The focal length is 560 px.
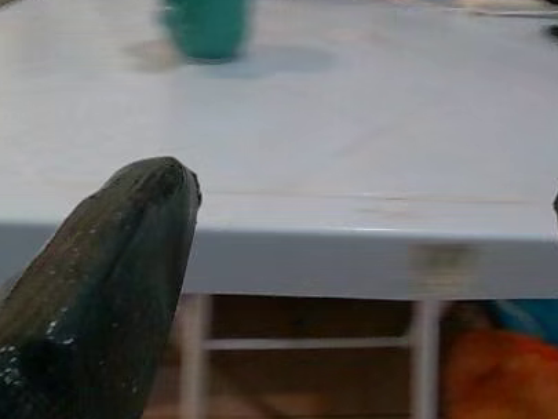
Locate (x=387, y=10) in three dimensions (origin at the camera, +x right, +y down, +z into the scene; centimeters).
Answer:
(14.7, -26.9, 73.1)

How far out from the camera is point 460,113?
1.327 feet

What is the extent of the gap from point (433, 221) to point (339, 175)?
6.0 cm

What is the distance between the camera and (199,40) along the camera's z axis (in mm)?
448

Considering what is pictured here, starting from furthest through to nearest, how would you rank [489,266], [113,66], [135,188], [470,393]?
[470,393] > [113,66] > [489,266] > [135,188]

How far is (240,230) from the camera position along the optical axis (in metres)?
0.26

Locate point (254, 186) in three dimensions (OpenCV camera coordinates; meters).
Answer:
(-0.013, -0.012, 0.291)

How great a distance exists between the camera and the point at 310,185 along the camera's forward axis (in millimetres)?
296

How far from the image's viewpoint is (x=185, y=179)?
0.324ft

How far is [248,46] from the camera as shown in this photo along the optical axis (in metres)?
0.52

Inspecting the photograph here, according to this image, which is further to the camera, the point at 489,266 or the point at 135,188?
the point at 489,266

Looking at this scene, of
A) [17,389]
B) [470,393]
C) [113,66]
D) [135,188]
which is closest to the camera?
[17,389]

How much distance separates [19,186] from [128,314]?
23.4 centimetres

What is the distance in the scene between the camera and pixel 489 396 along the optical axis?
0.93 meters

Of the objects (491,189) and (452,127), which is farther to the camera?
(452,127)

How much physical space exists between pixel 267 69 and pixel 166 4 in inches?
3.76

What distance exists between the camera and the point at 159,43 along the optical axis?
20.11 inches

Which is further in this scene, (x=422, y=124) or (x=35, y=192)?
(x=422, y=124)

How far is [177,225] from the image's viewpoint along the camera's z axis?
3.64 inches

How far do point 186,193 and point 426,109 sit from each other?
33.9 centimetres

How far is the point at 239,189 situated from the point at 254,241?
0.123 feet

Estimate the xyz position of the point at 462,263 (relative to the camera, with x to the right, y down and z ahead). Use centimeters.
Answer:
(8.8, 2.6, 26.8)
